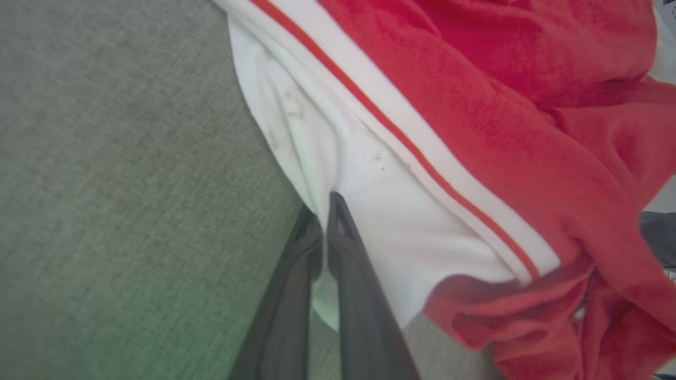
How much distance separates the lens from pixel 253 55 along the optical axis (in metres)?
0.086

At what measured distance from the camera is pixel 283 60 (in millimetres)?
85

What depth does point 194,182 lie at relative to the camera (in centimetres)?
8.1

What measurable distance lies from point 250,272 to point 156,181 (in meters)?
0.041

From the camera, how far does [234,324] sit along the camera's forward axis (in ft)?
0.272

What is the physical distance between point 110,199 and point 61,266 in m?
0.023

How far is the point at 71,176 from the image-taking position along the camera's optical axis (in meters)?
0.072

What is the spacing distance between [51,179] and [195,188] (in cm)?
3.9

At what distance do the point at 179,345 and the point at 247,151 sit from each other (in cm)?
6.4

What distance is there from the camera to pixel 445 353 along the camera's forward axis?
0.109 m

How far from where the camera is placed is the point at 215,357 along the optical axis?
8.1 cm

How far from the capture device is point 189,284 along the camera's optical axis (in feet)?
0.261

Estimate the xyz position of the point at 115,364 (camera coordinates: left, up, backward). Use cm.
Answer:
(6.5, -5.4, -7.2)

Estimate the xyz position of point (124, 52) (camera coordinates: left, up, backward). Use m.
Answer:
(0.066, 0.041, -0.078)

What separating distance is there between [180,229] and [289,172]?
3.8cm

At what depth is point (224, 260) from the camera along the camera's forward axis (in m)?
0.083

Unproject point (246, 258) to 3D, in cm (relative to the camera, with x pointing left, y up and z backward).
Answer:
(3.0, -2.5, -8.5)

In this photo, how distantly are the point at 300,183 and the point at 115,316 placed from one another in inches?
2.67
